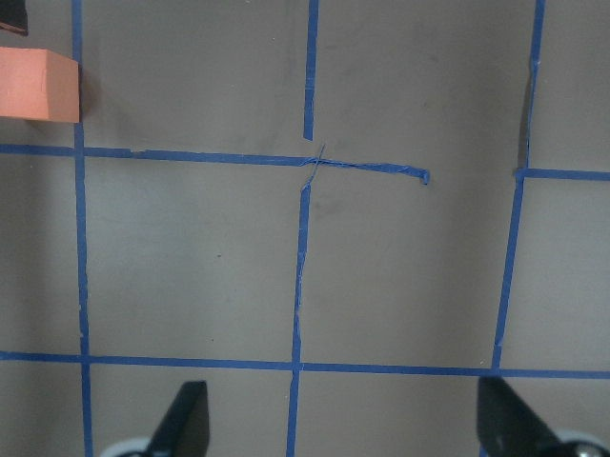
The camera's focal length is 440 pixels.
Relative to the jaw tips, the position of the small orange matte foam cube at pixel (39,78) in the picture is higher.
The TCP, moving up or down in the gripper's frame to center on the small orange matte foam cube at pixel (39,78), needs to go 6.7 in up.
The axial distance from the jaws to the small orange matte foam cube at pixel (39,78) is 10.2 in.
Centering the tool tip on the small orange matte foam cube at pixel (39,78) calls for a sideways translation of 10.2 in to the left.
